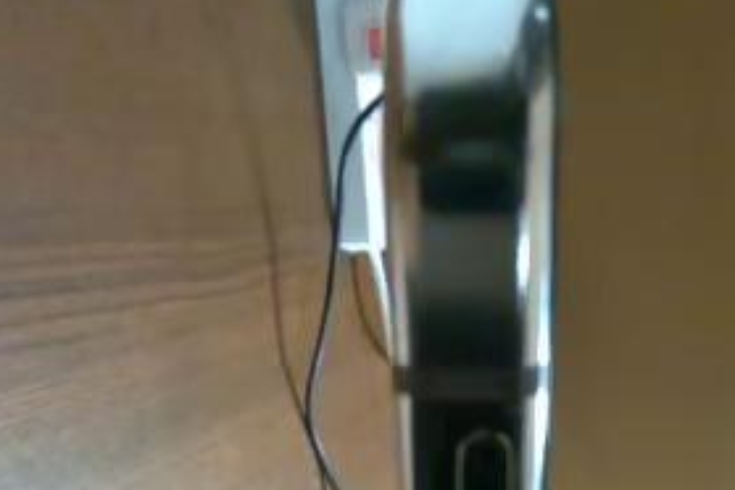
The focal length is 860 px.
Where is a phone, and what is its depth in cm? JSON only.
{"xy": [472, 72], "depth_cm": 5.4}
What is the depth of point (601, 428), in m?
0.89
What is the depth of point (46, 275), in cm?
31.4
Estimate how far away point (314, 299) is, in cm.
51.0
